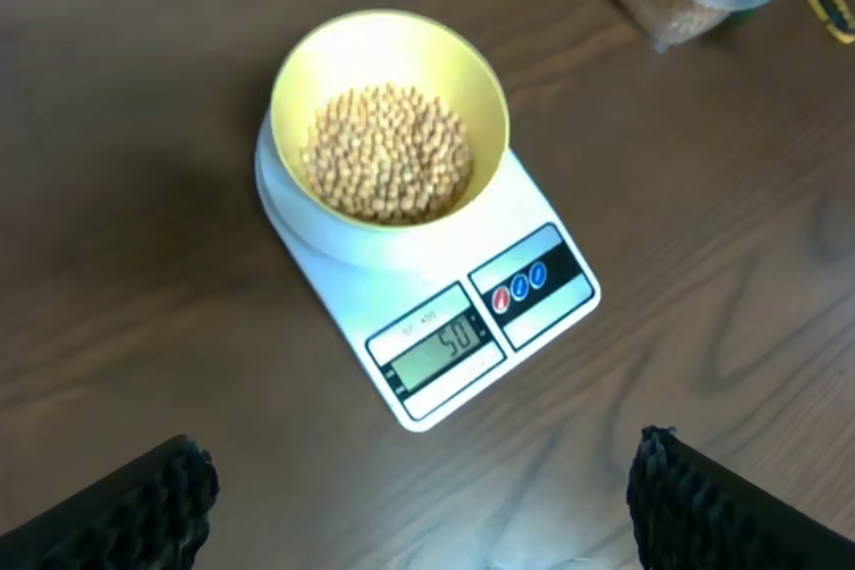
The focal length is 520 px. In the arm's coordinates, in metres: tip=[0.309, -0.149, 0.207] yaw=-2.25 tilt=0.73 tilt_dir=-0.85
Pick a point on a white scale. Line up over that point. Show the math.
White scale: at (450, 293)
Spot straight below the gripper: (366, 438)
Offset right in the image ~ 0.045 m
Offset up in the image ~ 0.083 m
Image right, in the arm's axes = (cos(yaw), sin(yaw)) = (cos(-2.25), sin(-2.25)) = (-0.628, -0.778)
Image up, in the arm's axes = (-sin(yaw), cos(yaw)) = (0.778, -0.628)
Move = offset right * image right + offset up * image up = 0.045 * (-0.628, -0.778) + 0.083 * (0.778, -0.628) = (0.036, -0.087) m
Goal = tip + move = (0.309, -0.149) + (0.036, -0.087) = (0.345, -0.236) m
Length of the move = sqrt(0.036**2 + (-0.087)**2) = 0.094 m
Lined up before moving (within 0.02 m)? 0.094 >= 0.02, so no
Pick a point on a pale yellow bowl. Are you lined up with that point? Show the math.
Pale yellow bowl: at (377, 46)
Spot straight below the gripper: (366, 438)
Offset right in the image ~ -0.006 m (as if seen from straight overhead; perspective puts the point's pixel right of the landing spot)
Offset up in the image ~ 0.208 m
Image right, in the arm's axes = (cos(yaw), sin(yaw)) = (cos(-2.25), sin(-2.25)) = (-0.628, -0.778)
Image up, in the arm's axes = (-sin(yaw), cos(yaw)) = (0.778, -0.628)
Move = offset right * image right + offset up * image up = -0.006 * (-0.628, -0.778) + 0.208 * (0.778, -0.628) = (0.166, -0.126) m
Goal = tip + move = (0.309, -0.149) + (0.166, -0.126) = (0.475, -0.275) m
Length of the move = sqrt(0.166**2 + (-0.126)**2) = 0.208 m
Lined up (within 0.02 m)? 0.208 >= 0.02, so no
